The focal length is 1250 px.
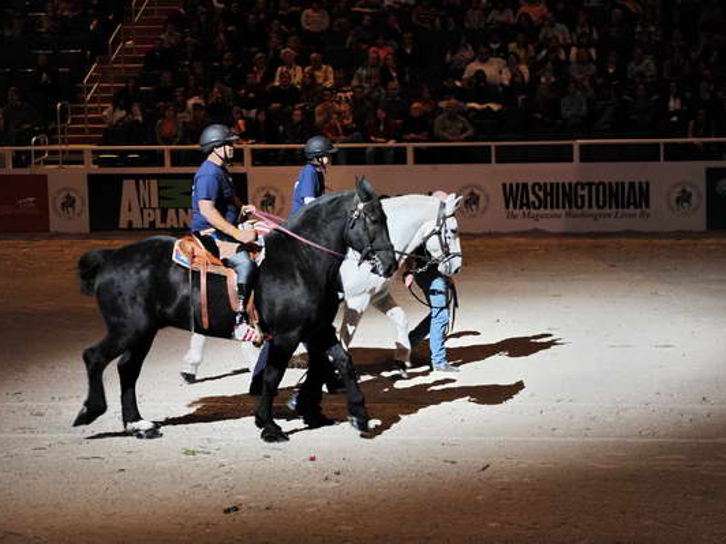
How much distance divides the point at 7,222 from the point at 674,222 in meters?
13.1

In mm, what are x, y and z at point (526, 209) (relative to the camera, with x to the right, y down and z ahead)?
(3113, -1198, 23796)

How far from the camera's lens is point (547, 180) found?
2351cm

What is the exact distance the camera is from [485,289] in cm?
1735

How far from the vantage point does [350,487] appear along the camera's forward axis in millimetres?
8110

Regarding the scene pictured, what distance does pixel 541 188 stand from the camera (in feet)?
77.4

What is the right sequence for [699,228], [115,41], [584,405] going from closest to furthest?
1. [584,405]
2. [699,228]
3. [115,41]

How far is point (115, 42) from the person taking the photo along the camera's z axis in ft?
98.2

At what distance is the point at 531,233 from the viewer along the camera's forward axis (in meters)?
23.7

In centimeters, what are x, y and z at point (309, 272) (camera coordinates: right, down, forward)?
(-41, 0, 949)

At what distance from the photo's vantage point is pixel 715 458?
8.65 m

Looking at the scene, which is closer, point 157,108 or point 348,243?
point 348,243

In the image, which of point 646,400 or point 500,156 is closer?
point 646,400

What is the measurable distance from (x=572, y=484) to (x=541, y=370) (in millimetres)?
3999

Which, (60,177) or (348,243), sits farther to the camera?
(60,177)

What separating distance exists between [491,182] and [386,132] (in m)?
2.24

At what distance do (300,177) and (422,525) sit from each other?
498 centimetres

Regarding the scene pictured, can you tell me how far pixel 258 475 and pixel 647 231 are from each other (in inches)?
648

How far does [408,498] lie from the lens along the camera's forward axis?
25.7ft

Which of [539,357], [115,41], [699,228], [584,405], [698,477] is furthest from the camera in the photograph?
[115,41]

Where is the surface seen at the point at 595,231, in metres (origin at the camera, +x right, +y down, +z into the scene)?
(4.42, -0.78, 23.65)

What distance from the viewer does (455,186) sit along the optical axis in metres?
23.7

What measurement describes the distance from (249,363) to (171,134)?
43.6 ft
